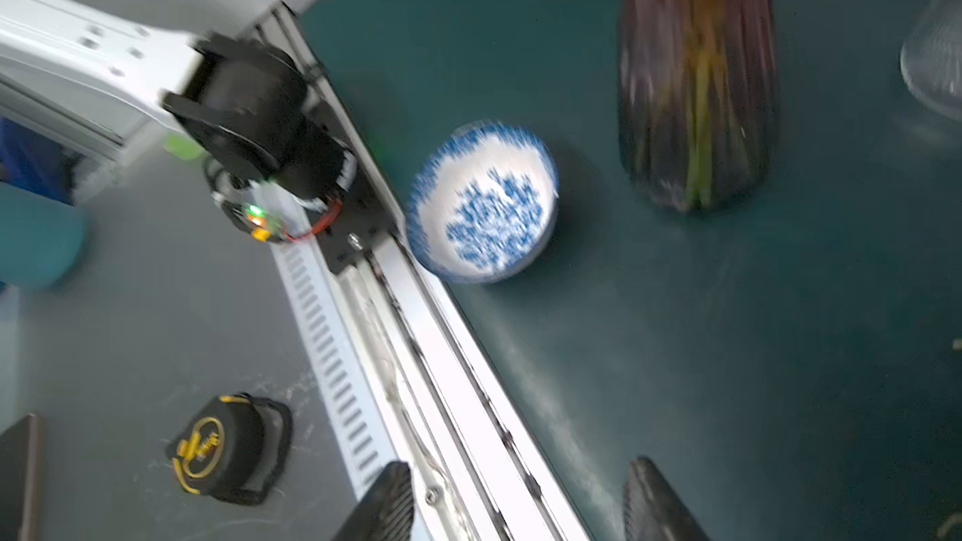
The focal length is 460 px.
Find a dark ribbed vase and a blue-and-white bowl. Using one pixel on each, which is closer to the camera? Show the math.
Dark ribbed vase: pixel (697, 40), depth: about 24.3 cm
Blue-and-white bowl: pixel (481, 201), depth: about 37.3 cm
Comparison: 24.3 < 37.3
Answer: dark ribbed vase
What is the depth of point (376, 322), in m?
0.39
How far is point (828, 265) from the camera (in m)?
0.30
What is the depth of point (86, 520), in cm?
41.5
